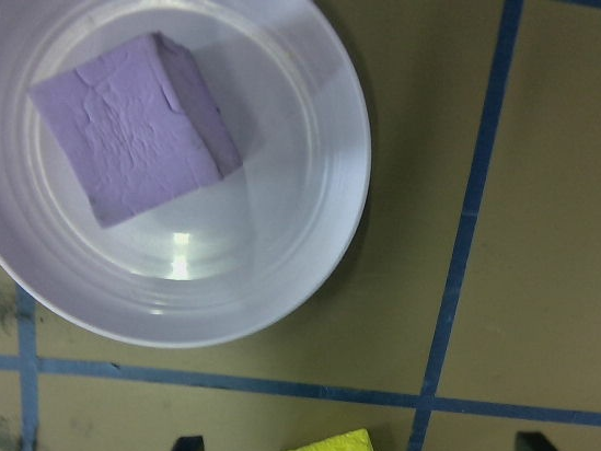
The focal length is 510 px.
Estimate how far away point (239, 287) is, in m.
0.281
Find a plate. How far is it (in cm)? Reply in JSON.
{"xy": [237, 296], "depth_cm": 28.0}
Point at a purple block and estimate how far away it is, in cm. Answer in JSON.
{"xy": [133, 126], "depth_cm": 20.1}
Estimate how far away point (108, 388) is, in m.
0.306
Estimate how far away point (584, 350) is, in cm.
31.2
